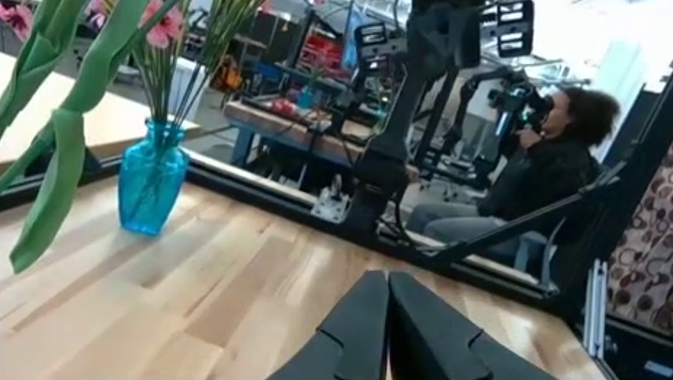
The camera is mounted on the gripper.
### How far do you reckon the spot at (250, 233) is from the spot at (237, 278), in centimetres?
14.0

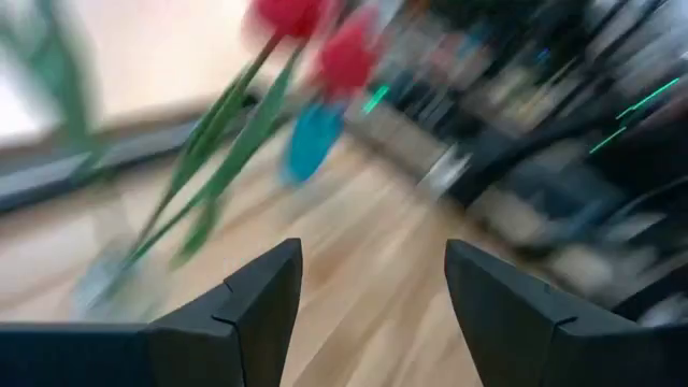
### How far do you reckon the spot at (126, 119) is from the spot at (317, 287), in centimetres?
38.5

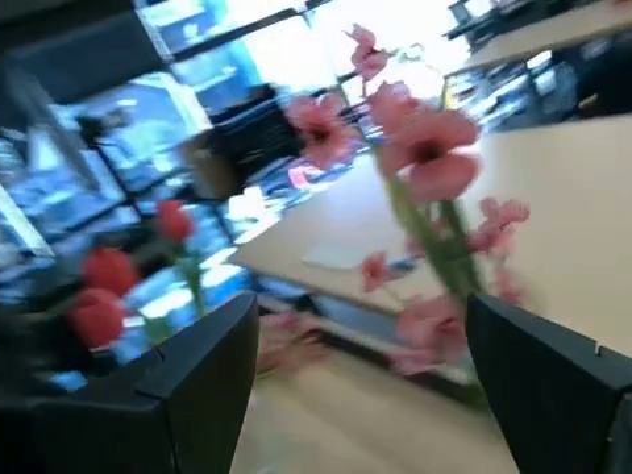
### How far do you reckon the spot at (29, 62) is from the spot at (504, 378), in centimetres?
380.0

